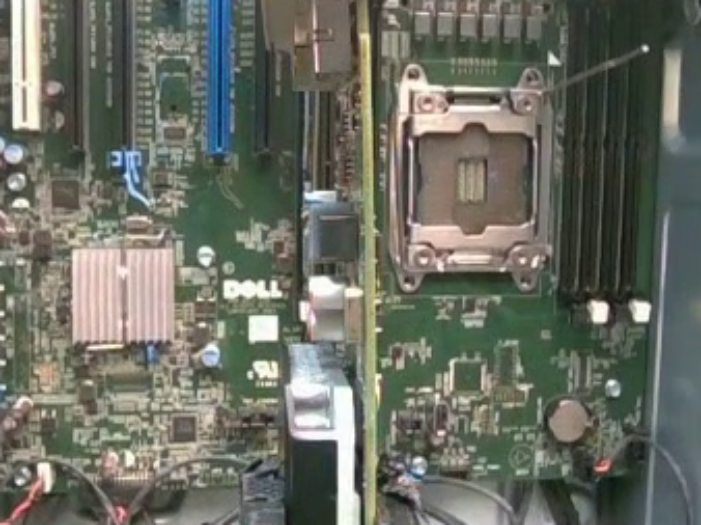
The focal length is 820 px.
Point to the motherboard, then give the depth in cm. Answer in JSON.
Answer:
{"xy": [144, 158], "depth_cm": 35.4}

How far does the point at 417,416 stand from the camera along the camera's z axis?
15.32 inches

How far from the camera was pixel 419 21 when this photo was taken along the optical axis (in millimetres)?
365

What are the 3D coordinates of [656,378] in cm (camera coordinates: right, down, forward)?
(14.5, 5.5, 40.2)

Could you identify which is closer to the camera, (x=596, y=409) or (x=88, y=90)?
(x=88, y=90)

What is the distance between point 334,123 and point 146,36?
9.1 cm

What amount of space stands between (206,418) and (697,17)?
0.930 feet

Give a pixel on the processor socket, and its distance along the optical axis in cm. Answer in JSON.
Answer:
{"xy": [465, 179], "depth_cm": 37.9}

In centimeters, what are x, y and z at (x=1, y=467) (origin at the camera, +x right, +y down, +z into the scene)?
(-15.7, 9.3, 35.7)

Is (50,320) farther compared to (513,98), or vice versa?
(513,98)

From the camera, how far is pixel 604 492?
42.4cm

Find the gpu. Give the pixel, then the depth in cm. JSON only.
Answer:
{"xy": [326, 428], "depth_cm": 12.5}

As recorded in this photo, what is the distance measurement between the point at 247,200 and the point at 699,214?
199 millimetres

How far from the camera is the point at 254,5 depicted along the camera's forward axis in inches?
13.98

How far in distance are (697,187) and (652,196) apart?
0.093 ft

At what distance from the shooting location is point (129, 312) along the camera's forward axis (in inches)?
13.99

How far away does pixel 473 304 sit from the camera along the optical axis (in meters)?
0.388

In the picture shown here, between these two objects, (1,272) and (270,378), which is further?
(270,378)

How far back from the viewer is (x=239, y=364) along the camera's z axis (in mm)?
372

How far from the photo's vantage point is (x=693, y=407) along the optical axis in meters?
0.373
